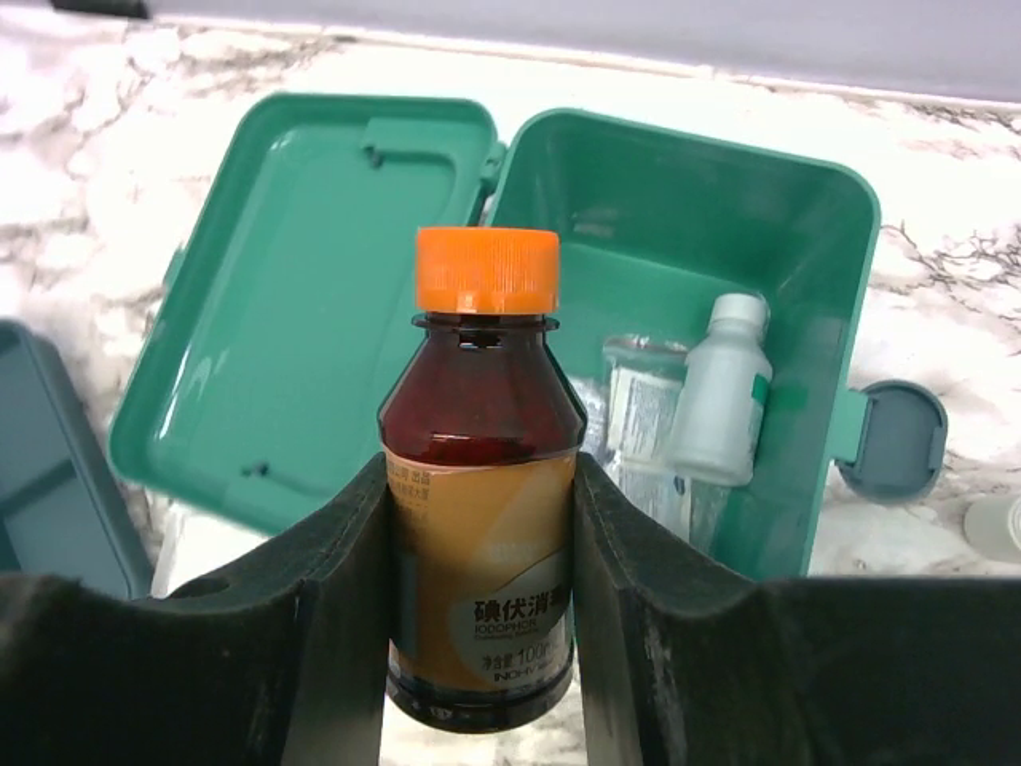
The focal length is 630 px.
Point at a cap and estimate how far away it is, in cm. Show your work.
Position in the image: (476, 270)
Opposite edges: (417, 270), (557, 270)
Apparent size = 557 - 417 = 140 px
Physical size ≈ 2.7 cm
Distance = focal length * physical size / apparent size = 630 * 2.7 / 140 = 12.2 cm
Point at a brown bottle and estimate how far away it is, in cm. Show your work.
Position in the image: (484, 415)
Opposite edges: (482, 229), (482, 731)
Apparent size = 731 - 229 = 502 px
Physical size ≈ 9.5 cm
Distance = focal length * physical size / apparent size = 630 * 9.5 / 502 = 11.9 cm
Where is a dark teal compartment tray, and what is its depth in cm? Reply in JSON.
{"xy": [66, 525], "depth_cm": 38.2}
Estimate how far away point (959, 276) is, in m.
0.37
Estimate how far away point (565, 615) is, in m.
0.13
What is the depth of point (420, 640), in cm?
11.9
